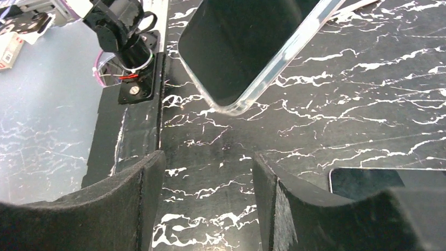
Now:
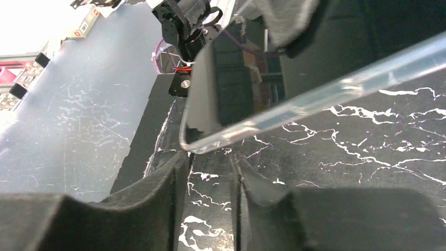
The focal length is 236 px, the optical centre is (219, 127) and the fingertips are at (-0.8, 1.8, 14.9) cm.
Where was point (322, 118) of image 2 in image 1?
[271, 93]
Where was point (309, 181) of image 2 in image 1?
[273, 149]
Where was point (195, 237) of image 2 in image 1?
[176, 234]
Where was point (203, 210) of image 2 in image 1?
[178, 205]
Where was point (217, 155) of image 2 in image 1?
[181, 149]
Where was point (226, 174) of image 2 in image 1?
[194, 164]
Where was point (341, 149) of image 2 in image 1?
[293, 115]
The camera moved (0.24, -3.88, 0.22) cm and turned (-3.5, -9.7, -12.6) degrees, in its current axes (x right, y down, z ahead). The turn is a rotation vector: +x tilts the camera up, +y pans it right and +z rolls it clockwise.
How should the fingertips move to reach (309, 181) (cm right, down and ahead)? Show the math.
In image 1: (273, 149)
Lens distortion: small
Without the rotation = (273, 149) rotated by (3.5, 9.7, 12.6) degrees = (311, 152)
Parallax in y = 152 - 181 = -29 px
Pixels from centre = 152 - 127 = 25 px
Depth = (focal length * move down - pixels from centre * move ahead) / parallax = (236 * (-3.88) - 25 * 0.22) / (-29) = (-915.68 - 5.5) / (-29) = -921.18 / (-29) = 31.8 cm
Right of the camera: about 12.3 cm
Down from the camera: about 7.3 cm
From the fingertips = (right, down, depth) - fingertips = (12.3, 7.3, 31.8) - (-0.8, 1.8, 14.9) = (13.1, 5.5, 16.9) cm
Is that point where the fingertips would close? no
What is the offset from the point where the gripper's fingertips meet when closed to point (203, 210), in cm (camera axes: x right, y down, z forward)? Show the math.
In image 1: (178, 205)
Lens distortion: small
Without the rotation = (178, 205) rotated by (3.5, 9.7, 12.6) degrees = (205, 182)
Parallax in y = 182 - 210 = -28 px
Pixels from centre = 182 - 127 = 55 px
Depth = (focal length * move down - pixels from centre * move ahead) / parallax = (236 * (-3.88) - 55 * 0.22) / (-28) = (-915.68 - 12.1) / (-28) = -927.78 / (-28) = 33.1 cm
Right of the camera = (x - centre x) * depth / focal length = (203 - 219) * 33.1 / 236 = -2.2 cm
Down from the camera = (y - centre y) * depth / focal length = (210 - 127) * 33.1 / 236 = 11.6 cm
From the fingertips = (right, down, depth) - fingertips = (-2.2, 11.6, 33.1) - (-0.8, 1.8, 14.9) = (-1.4, 9.8, 18.2) cm
Is that point where the fingertips would close? no
